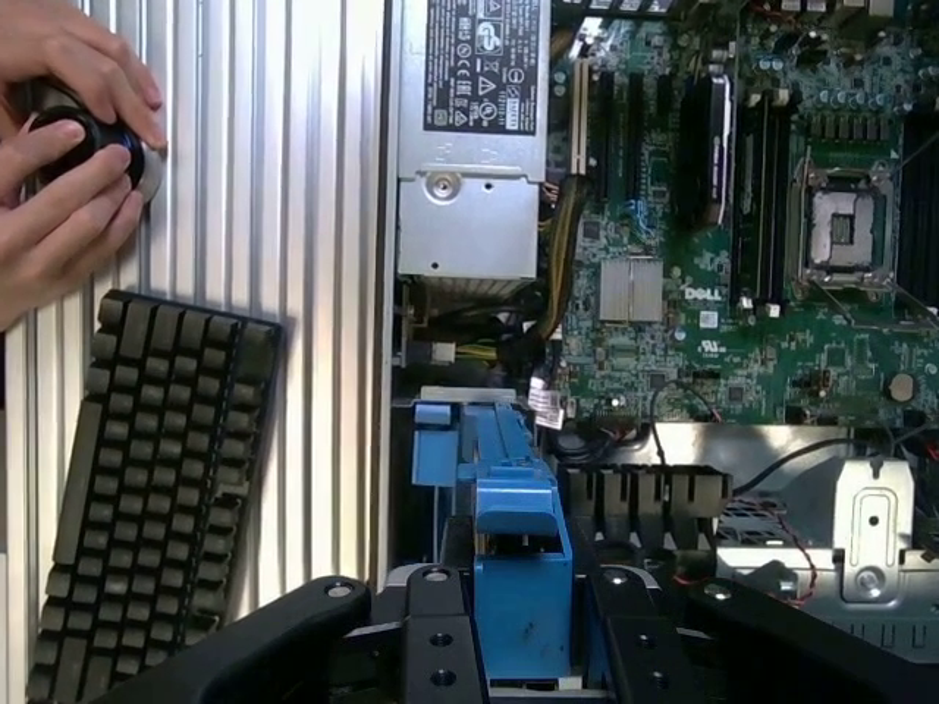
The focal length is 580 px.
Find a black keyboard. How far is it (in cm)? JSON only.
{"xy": [181, 374], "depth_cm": 39.3}
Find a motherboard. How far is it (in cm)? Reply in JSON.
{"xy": [754, 267], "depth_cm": 39.0}
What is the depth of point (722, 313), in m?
0.417
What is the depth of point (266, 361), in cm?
40.4
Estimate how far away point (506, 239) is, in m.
0.262
